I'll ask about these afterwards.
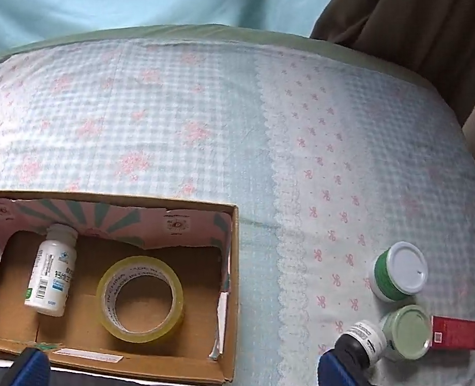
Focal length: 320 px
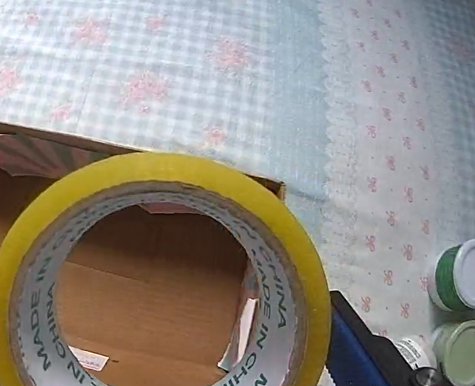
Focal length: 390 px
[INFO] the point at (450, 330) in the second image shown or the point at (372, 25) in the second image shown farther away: the point at (372, 25) in the second image shown
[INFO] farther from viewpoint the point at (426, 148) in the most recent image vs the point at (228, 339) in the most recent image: the point at (426, 148) in the most recent image
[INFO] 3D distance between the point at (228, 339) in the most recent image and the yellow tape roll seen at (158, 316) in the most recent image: 6.4 centimetres
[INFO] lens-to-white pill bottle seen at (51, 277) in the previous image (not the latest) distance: 29.4 centimetres
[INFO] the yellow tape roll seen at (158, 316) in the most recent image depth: 32.5 centimetres
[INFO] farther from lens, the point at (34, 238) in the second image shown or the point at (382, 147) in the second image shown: the point at (382, 147) in the second image shown
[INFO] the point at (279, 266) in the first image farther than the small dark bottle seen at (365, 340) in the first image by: 8.2 centimetres
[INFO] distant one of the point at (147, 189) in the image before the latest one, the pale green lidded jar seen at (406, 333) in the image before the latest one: the point at (147, 189) in the image before the latest one
